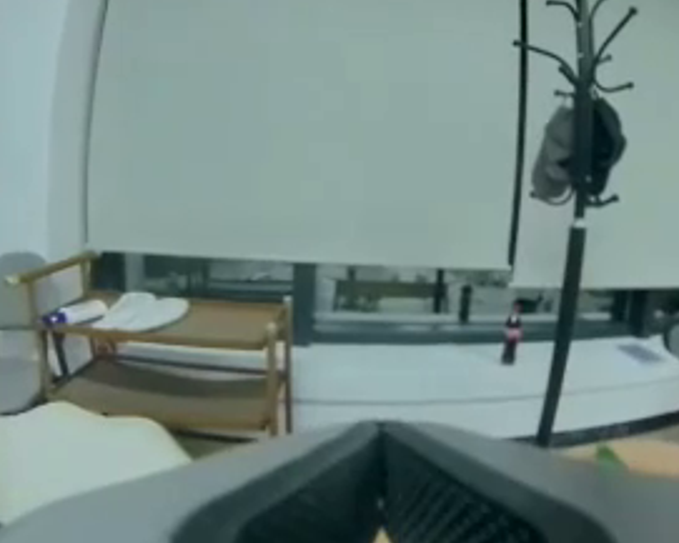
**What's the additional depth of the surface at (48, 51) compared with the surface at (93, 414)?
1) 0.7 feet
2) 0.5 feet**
2) 0.5 feet

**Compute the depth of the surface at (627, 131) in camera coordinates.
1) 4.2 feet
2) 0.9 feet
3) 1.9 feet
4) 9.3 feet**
1) 4.2 feet

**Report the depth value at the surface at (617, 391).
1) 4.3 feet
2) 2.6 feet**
1) 4.3 feet

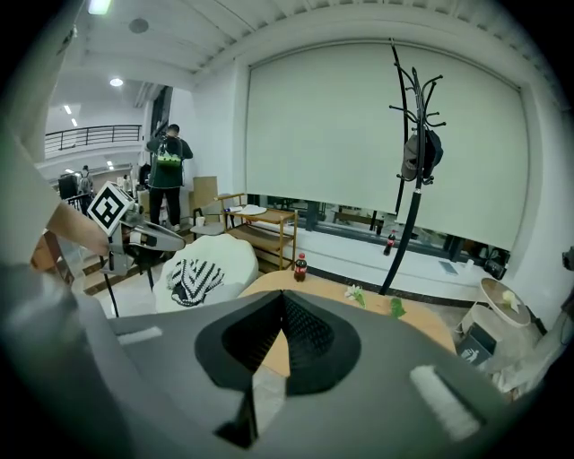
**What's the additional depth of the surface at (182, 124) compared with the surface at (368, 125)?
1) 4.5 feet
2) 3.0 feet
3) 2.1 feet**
2) 3.0 feet

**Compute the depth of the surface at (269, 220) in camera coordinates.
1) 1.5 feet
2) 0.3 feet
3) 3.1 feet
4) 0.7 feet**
3) 3.1 feet

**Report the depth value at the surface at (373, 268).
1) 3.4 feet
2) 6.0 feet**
1) 3.4 feet

